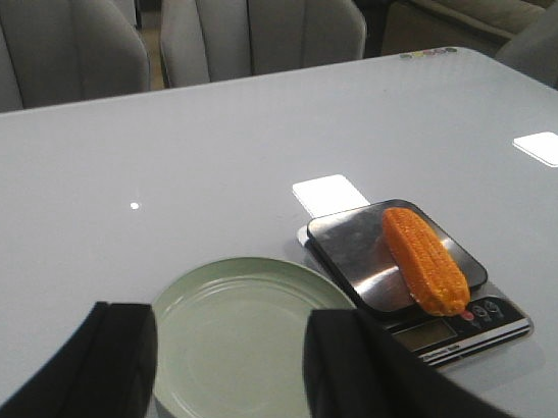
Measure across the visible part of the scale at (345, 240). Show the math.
Physical size ≈ 19.7 cm
Edge pixels: (339, 212), (489, 348)
Size in the image = √((489 - 339)² + (348 - 212)²) = 202 px
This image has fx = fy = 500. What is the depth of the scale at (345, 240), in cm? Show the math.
Distance = focal length · physical size / size in the image = 500 · 19.7 / 202 = 48.8 cm
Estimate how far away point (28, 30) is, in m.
1.04
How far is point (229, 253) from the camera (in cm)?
55.9
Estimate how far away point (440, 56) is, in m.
1.03
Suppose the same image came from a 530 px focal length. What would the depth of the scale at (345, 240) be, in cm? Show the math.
Distance = focal length · physical size / size in the image = 530 · 19.7 / 202 = 51.7 cm
